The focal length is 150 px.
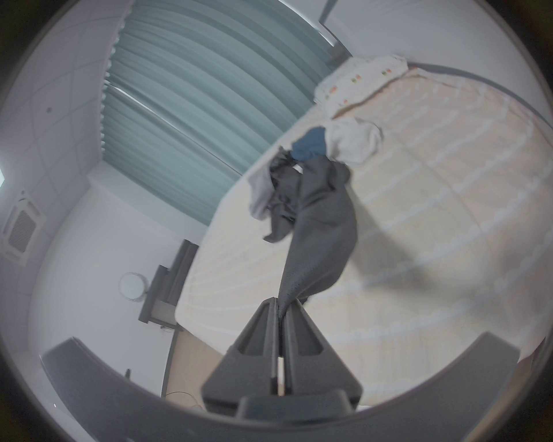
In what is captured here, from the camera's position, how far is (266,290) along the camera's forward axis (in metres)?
0.367

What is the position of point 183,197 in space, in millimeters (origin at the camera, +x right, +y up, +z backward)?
(-1644, 423, -2357)

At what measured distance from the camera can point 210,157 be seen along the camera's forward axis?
172.2 cm

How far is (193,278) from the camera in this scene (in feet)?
3.367

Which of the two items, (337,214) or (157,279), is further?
(157,279)

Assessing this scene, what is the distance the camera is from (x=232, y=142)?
5.106 feet

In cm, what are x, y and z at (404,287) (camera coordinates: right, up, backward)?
(17.2, -8.8, -15.0)

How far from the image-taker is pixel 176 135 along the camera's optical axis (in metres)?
1.486

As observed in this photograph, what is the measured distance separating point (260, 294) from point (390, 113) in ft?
2.079

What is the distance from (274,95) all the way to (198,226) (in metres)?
2.671

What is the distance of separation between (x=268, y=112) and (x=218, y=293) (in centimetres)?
156.1

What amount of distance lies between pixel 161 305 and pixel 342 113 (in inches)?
131.97

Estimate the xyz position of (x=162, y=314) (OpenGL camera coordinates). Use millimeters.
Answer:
(-1994, -1636, -1951)

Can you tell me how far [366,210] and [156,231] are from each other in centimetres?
331.7

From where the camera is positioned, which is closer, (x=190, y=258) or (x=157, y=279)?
(x=157, y=279)

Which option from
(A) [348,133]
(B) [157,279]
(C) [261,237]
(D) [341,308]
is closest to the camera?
(D) [341,308]

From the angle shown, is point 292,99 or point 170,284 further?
point 170,284

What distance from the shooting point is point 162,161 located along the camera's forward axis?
5.841 feet

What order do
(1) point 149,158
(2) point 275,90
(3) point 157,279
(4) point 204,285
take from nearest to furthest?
(4) point 204,285
(2) point 275,90
(1) point 149,158
(3) point 157,279

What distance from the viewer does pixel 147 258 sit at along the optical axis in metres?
2.166

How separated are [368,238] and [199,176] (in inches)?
89.77

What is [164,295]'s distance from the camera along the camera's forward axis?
1.922 m

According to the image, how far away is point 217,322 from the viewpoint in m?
0.463
